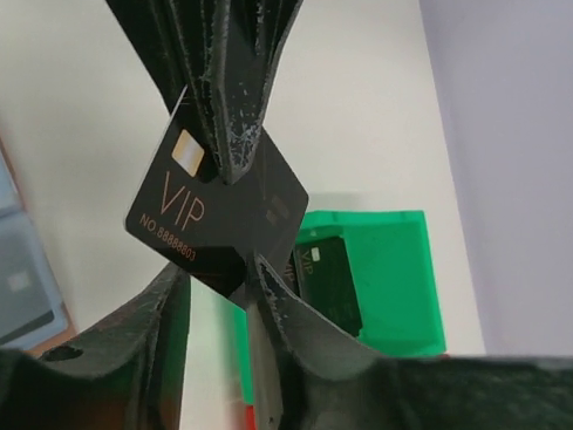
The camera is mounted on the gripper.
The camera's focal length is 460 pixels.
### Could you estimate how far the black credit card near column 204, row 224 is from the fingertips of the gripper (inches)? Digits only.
1.0

